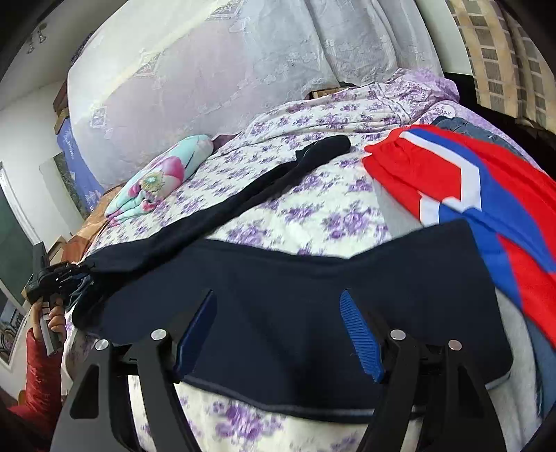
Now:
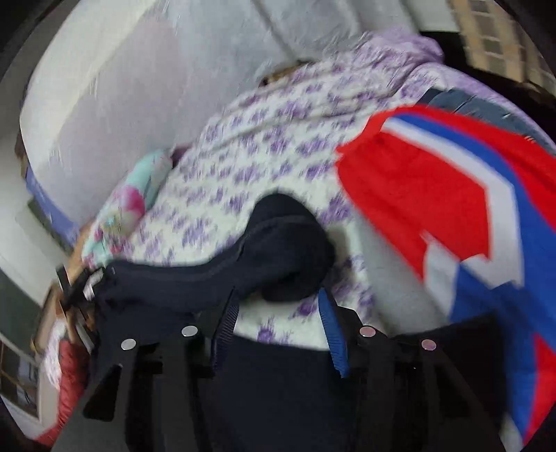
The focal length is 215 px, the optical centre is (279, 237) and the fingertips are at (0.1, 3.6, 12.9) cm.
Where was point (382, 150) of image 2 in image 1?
[398, 149]
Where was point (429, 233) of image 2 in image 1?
[423, 191]
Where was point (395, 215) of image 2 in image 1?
[402, 183]
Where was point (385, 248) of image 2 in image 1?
[394, 201]
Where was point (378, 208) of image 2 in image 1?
[391, 180]
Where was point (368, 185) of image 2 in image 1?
[385, 168]
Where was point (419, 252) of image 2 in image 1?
[417, 201]
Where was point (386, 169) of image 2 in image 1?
[398, 159]
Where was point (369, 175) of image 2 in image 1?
[387, 162]
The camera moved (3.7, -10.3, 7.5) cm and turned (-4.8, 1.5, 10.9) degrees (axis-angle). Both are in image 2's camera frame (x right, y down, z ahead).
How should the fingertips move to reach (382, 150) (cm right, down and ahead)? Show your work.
In image 1: (398, 149)
Lens distortion: too large to triangulate
Depth ≈ 20.2 cm
Right of the camera ≈ 11.3 cm
Down from the camera ≈ -9.6 cm
Offset = (right, down, depth) - fingertips = (11.3, -9.6, 20.2) - (0.1, 3.6, 12.9) = (11.2, -13.2, 7.3) cm
Between the fingers? no
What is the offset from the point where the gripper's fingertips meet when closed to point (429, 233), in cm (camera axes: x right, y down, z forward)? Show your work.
In image 1: (423, 191)
Lens distortion: too large to triangulate
Depth ≈ 13.8 cm
Right of the camera ≈ 11.7 cm
Down from the camera ≈ -0.3 cm
Offset = (right, down, depth) - fingertips = (11.7, -0.3, 13.8) - (0.1, 3.6, 12.9) = (11.6, -3.9, 0.9) cm
Between the fingers? no
